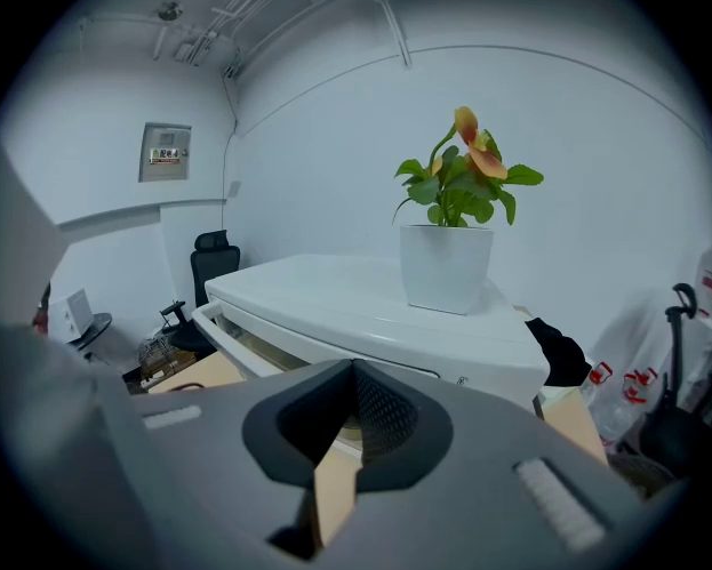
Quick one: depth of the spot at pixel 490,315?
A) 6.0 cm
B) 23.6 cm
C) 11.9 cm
C) 11.9 cm
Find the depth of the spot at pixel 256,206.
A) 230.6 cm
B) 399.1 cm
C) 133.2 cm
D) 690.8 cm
C) 133.2 cm
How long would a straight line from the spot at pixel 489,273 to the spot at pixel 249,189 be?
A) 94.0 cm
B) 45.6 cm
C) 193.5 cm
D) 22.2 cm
C) 193.5 cm
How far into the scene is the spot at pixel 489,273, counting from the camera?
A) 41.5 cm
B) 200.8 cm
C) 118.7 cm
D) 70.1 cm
D) 70.1 cm
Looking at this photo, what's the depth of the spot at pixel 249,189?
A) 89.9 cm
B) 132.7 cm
B) 132.7 cm
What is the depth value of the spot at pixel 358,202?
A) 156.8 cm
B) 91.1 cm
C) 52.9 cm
B) 91.1 cm
